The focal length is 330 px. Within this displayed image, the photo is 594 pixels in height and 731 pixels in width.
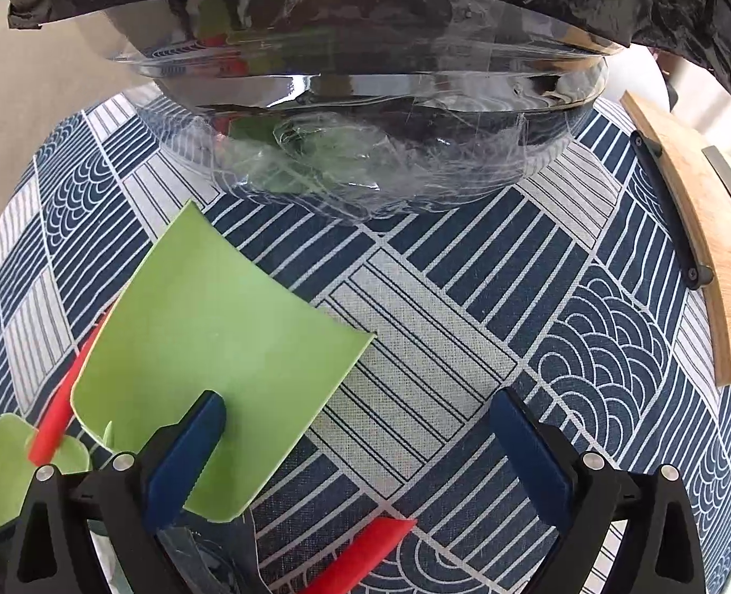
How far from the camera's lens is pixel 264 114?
6.9 cm

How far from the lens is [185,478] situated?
0.236 ft

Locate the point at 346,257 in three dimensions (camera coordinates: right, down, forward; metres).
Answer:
(-0.008, -0.016, 0.132)

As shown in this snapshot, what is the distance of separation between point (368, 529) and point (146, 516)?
0.07m

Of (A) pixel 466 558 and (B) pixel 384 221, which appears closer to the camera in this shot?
(A) pixel 466 558

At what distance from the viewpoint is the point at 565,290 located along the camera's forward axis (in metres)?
0.13

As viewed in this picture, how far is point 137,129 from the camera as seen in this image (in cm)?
17.1

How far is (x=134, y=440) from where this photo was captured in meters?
0.08

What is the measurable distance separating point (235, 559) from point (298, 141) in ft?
0.49

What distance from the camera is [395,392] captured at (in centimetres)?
11.4

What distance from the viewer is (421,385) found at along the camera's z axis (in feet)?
0.38

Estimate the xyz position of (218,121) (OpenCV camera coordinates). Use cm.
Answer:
(-4.0, -4.9, 7.4)

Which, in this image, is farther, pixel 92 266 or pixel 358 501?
pixel 92 266

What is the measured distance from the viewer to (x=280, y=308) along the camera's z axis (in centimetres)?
12.1

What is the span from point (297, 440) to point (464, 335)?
7.3 centimetres

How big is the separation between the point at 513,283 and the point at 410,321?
4.9 cm

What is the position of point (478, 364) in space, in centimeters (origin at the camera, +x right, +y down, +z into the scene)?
(4.3, 2.5, 11.7)

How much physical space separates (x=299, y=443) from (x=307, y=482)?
0.01 metres

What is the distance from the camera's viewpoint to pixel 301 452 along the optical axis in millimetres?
107

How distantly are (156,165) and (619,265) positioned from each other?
268mm

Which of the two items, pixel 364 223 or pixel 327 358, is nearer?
pixel 327 358
